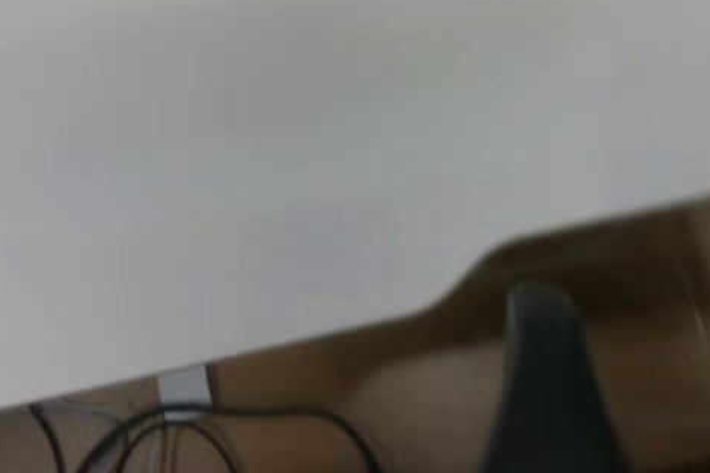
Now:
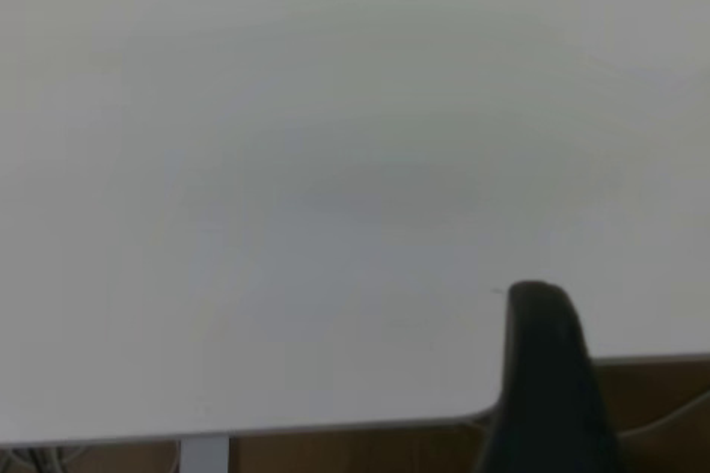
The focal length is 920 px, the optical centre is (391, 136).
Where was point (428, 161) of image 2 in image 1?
[343, 57]
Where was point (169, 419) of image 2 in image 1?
[118, 365]
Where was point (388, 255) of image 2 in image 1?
[316, 163]
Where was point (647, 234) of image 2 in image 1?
[576, 99]
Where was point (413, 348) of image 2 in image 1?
[356, 254]
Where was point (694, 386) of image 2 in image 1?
hidden
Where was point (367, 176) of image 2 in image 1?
[281, 83]
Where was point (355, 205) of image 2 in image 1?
[273, 116]
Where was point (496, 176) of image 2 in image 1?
[416, 63]
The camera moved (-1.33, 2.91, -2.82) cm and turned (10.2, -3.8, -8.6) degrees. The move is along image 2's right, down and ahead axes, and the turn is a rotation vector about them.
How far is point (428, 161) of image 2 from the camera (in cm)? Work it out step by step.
In image 1: (343, 57)
Lens distortion: small
Without the rotation = (343, 57) rotated by (-10.2, 3.8, 8.6) degrees = (404, 219)
Disparity in y = 219 − 161 = 58 px
Pixels from centre = 219 − 136 = 83 px
Depth = (focal length × move down − pixels from centre × move ahead) / disparity = (920 × 2.91 − 83 × (-2.82)) / 58 = (2677.2 − (-234.06)) / 58 = 2911.26 / 58 = 50.2 cm
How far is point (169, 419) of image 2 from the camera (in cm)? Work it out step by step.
In image 1: (118, 365)
Lens distortion: small
Without the rotation = (118, 365) rotated by (-10.2, 3.8, 8.6) degrees = (125, 500)
Disparity in y = 500 − 419 = 81 px
Pixels from centre = 500 − 136 = 364 px
Depth = (focal length × move down − pixels from centre × move ahead) / disparity = (920 × 2.91 − 364 × (-2.82)) / 81 = (2677.2 − (-1026.48)) / 81 = 3703.68 / 81 = 45.7 cm
